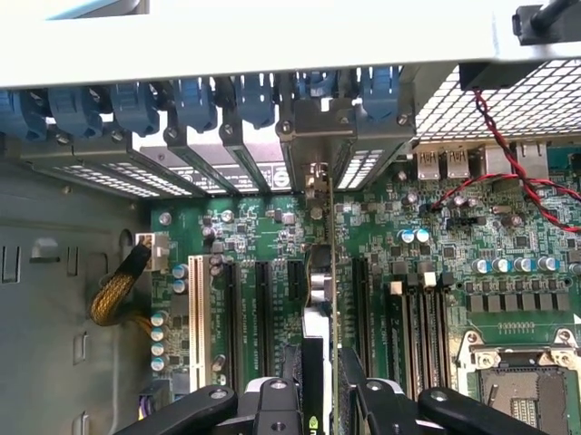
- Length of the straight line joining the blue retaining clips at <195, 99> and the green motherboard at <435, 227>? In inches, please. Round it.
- ~7 inches.
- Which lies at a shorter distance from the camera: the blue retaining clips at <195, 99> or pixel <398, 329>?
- The blue retaining clips at <195, 99>.
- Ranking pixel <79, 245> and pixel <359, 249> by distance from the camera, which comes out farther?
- Pixel <359, 249>.
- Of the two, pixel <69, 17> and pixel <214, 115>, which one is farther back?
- Pixel <69, 17>.
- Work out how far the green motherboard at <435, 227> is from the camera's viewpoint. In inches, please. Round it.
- ~9 inches.
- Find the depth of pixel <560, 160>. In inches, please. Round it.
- ~9 inches.
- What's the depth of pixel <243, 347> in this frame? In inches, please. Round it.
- ~9 inches.
